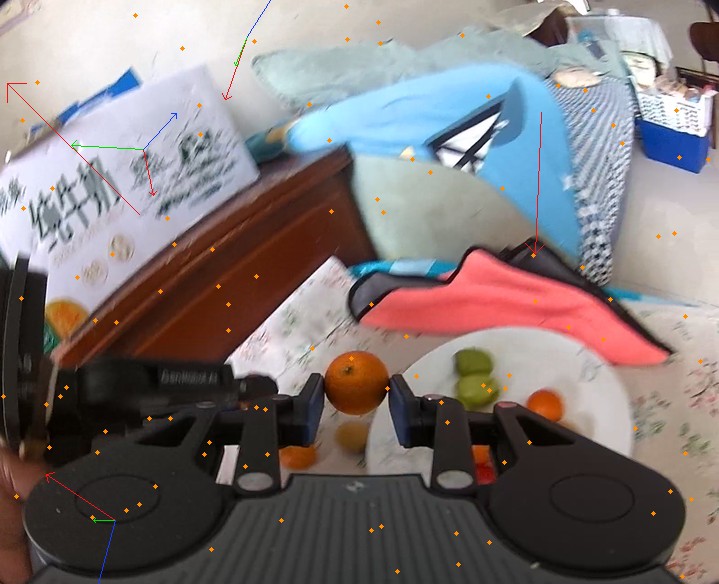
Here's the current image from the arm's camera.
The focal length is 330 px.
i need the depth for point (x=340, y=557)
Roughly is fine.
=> Approximately 4 cm
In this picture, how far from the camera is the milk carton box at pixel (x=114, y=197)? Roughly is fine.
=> Approximately 30 cm
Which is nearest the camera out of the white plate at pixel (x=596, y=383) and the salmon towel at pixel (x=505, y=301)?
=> The white plate
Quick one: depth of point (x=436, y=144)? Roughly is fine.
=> Approximately 35 cm
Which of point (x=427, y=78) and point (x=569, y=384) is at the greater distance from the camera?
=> Point (x=427, y=78)
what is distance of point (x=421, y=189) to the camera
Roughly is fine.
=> Approximately 41 cm
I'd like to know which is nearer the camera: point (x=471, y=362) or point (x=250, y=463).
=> Point (x=250, y=463)
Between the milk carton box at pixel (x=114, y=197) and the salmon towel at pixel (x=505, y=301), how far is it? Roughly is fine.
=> Approximately 43 cm
